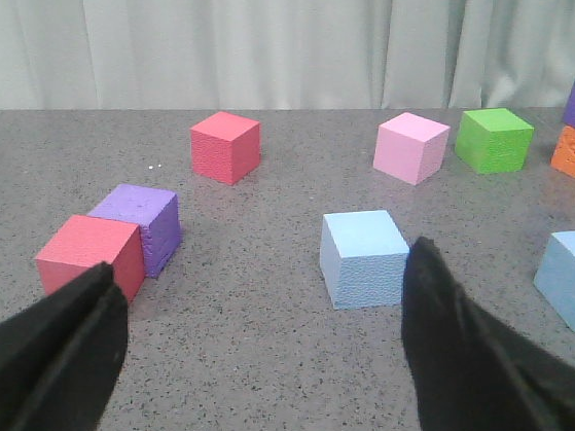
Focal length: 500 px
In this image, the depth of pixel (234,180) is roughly 60.0 cm.
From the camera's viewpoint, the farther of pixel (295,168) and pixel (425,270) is pixel (295,168).
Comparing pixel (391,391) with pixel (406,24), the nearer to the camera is pixel (391,391).
